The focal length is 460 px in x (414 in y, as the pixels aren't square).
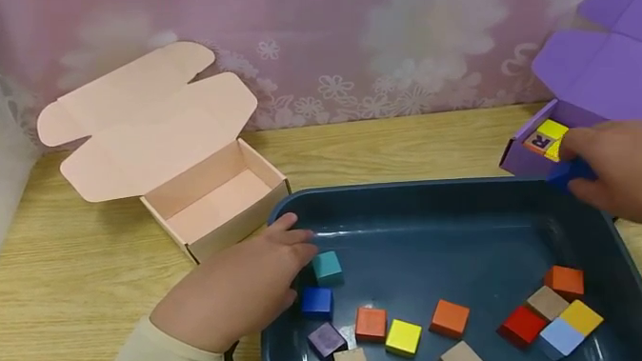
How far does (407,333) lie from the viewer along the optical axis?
0.428 m

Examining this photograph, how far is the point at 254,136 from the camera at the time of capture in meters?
0.672

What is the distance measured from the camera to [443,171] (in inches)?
23.97

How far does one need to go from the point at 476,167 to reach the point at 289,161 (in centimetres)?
24.9

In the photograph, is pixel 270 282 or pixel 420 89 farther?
pixel 420 89

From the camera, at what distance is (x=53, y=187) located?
0.626m

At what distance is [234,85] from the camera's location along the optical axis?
59.2 centimetres

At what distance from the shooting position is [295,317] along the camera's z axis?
1.561ft

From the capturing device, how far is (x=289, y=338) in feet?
1.509

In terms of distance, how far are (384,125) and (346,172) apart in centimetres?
11.2

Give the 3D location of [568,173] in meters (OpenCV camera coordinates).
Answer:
(0.231, -0.007, 0.432)

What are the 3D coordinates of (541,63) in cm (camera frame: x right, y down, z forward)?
(28.0, -16.5, 59.7)

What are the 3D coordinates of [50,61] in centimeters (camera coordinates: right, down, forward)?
(-32.4, -15.8, 55.2)

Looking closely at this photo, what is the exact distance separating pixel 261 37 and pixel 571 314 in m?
0.478

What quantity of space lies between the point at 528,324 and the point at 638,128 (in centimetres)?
21.6

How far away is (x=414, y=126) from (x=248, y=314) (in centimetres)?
42.5

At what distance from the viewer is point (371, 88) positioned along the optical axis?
63.5 centimetres

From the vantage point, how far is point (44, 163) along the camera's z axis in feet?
2.156

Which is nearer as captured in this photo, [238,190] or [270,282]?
[270,282]

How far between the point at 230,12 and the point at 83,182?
0.904 feet
